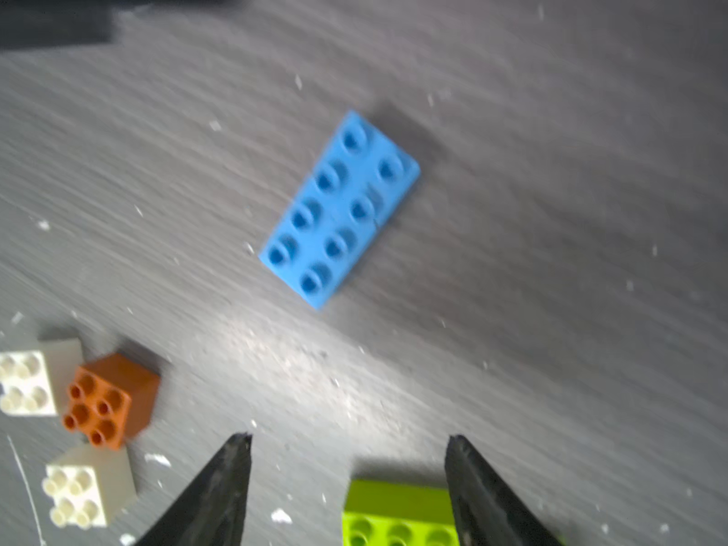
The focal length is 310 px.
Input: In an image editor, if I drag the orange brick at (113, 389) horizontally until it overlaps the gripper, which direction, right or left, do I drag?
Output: right
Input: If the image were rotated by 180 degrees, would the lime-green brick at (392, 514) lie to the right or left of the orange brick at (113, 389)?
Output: left
